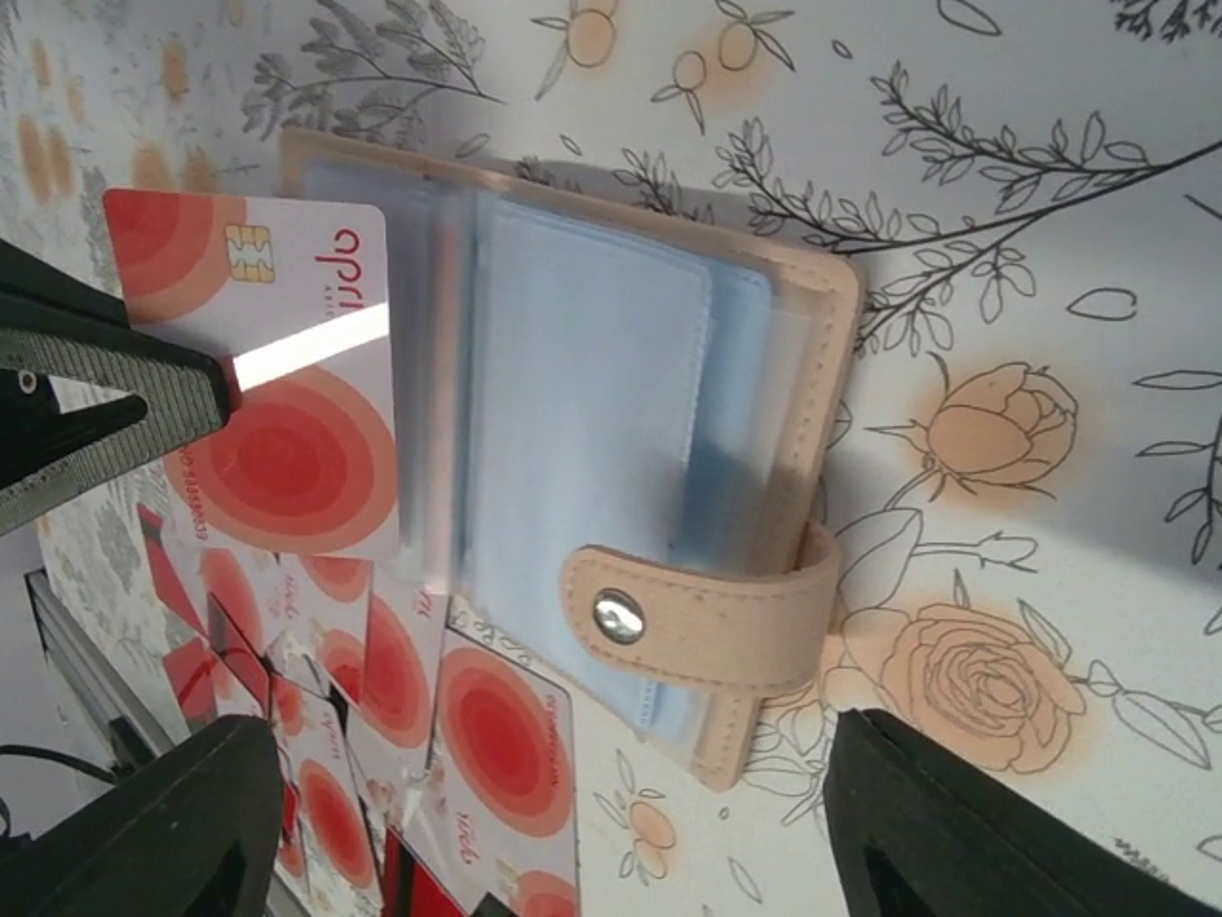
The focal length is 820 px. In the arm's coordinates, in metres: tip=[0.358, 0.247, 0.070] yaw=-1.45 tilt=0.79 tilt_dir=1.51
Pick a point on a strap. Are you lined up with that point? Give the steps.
Strap: at (724, 631)
Spot straight below the gripper: (757, 631)
Error right in the picture ≈ -0.005 m
Error up in the picture ≈ -0.001 m
Picture right, in the arm's axes = (cos(yaw), sin(yaw)) = (cos(-1.45), sin(-1.45)) = (0.121, -0.993)
Picture up, in the arm's axes = (-sin(yaw), cos(yaw)) = (0.993, 0.121)
Move = error right * picture right + error up * picture up = -0.005 * (0.121, -0.993) + (-0.001) * (0.993, 0.121) = (-0.002, 0.005) m
Goal = tip + move = (0.358, 0.247) + (-0.002, 0.005) = (0.356, 0.252) m
Length of the move = sqrt((-0.002)^2 + 0.005^2) = 0.005 m
Lined up (within 0.02 m)? 0.005 < 0.02, so yes
